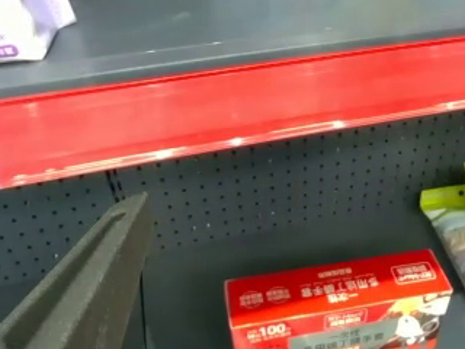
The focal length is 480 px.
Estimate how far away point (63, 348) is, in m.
0.081
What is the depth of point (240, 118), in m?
0.245
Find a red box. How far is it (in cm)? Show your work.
Pixel: (342, 316)
Edges: (231, 335), (448, 300)
Span in the image = √((448 - 231)² + (335 - 300)²) = 220 px
Actual span ≈ 23.2 cm
Distance = focal length · actual span / span in the image = 480 · 23.2 / 220 = 50.6 cm
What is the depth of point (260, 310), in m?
0.487
